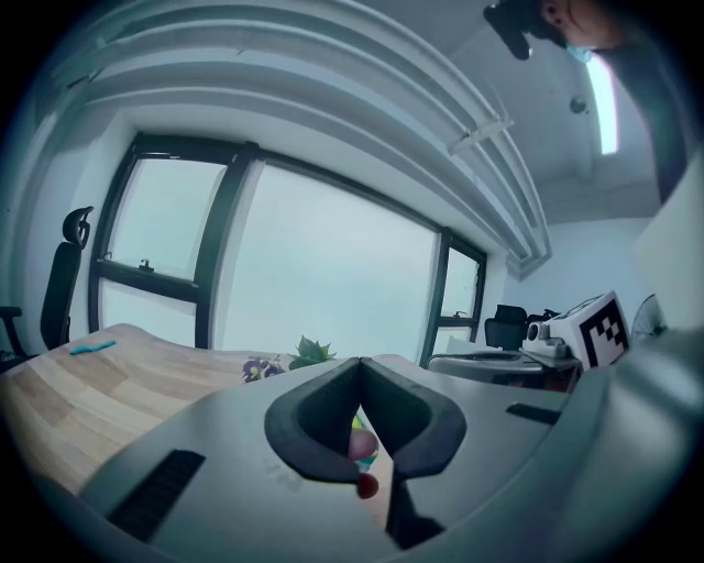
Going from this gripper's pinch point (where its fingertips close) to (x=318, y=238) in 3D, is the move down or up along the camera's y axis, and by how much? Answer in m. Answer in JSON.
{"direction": "up", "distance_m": 0.317}

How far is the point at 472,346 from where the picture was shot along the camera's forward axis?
89.0 cm

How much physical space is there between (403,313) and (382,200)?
35.83 inches

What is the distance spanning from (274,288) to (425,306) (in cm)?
124.5

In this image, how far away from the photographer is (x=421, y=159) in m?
0.955

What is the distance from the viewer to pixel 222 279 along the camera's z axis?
0.785 metres

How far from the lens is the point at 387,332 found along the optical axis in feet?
4.177

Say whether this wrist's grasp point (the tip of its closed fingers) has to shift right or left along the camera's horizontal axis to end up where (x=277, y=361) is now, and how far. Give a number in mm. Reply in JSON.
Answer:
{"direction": "left", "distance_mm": 192}

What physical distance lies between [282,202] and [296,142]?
362mm

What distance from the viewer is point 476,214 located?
49.46 inches

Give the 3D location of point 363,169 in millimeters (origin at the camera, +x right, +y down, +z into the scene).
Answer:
(52, -677, 914)

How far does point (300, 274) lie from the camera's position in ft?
3.232

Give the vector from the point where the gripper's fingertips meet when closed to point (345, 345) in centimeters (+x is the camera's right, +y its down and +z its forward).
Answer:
(-7.2, 41.8, 101.4)

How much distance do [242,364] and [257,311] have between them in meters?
0.466

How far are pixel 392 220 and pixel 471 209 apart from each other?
0.740 metres

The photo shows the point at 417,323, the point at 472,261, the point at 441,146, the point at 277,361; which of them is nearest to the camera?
the point at 277,361

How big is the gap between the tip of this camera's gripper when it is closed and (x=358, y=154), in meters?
0.998

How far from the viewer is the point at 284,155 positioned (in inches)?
33.14

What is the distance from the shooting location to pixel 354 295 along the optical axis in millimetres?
1141

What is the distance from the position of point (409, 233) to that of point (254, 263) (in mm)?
1179

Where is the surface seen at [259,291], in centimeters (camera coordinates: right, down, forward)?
(-55.8, 7.3, 88.4)

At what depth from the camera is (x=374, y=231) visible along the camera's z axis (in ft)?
3.916

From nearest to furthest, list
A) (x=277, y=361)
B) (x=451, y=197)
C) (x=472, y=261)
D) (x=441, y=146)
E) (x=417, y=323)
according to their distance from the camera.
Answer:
(x=277, y=361), (x=441, y=146), (x=451, y=197), (x=417, y=323), (x=472, y=261)

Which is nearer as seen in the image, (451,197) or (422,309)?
(451,197)

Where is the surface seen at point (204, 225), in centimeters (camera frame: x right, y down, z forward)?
(-81.8, -29.0, 69.3)

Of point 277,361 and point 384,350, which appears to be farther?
point 384,350

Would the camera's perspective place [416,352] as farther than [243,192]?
Yes
